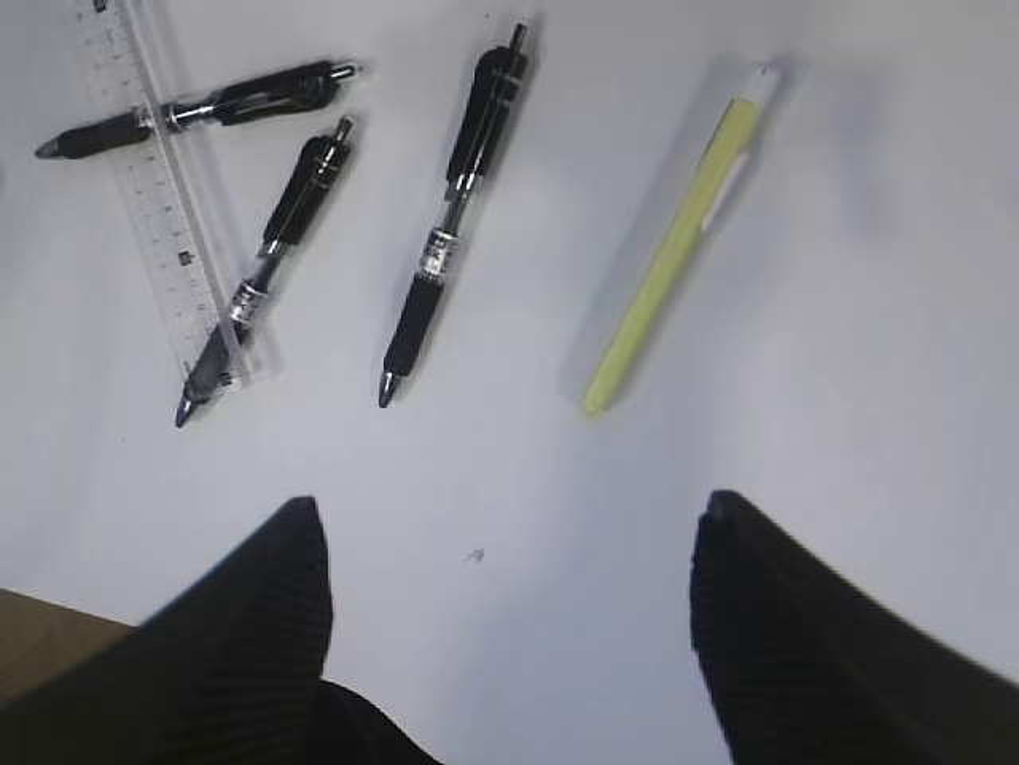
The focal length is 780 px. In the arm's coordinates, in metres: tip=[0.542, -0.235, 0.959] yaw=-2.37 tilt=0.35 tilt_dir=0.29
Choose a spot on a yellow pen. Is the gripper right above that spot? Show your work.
Yellow pen: at (723, 160)
Spot straight below the gripper: (637, 312)
Error right in the image ≈ 0.024 m
Error up in the image ≈ 0.051 m
Image right, in the arm's axes = (cos(yaw), sin(yaw)) = (cos(-2.37), sin(-2.37)) = (-0.717, -0.697)
Image up, in the arm's axes = (-sin(yaw), cos(yaw)) = (0.697, -0.717)
Move = error right * image right + error up * image up = 0.024 * (-0.717, -0.697) + 0.051 * (0.697, -0.717) = (0.018, -0.053) m
New position = tip + move = (0.542, -0.235) + (0.018, -0.053) = (0.560, -0.288) m
Length of the move = sqrt(0.018^2 + (-0.053)^2) = 0.056 m
Lined up (within 0.02 m)? 0.056 >= 0.02, so no
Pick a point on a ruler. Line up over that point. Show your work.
Ruler: at (153, 184)
Spot straight below the gripper: (637, 312)
Error right in the image ≈ -0.201 m
Error up in the image ≈ 0.038 m
Image right, in the arm's axes = (cos(yaw), sin(yaw)) = (cos(-2.37), sin(-2.37)) = (-0.717, -0.697)
Image up, in the arm's axes = (-sin(yaw), cos(yaw)) = (0.697, -0.717)
Move = error right * image right + error up * image up = -0.201 * (-0.717, -0.697) + 0.038 * (0.697, -0.717) = (0.171, 0.113) m
New position = tip + move = (0.542, -0.235) + (0.171, 0.113) = (0.713, -0.122) m
Length of the move = sqrt(0.171^2 + 0.113^2) = 0.205 m
Lined up before moving (within 0.02 m)? 0.205 >= 0.02, so no
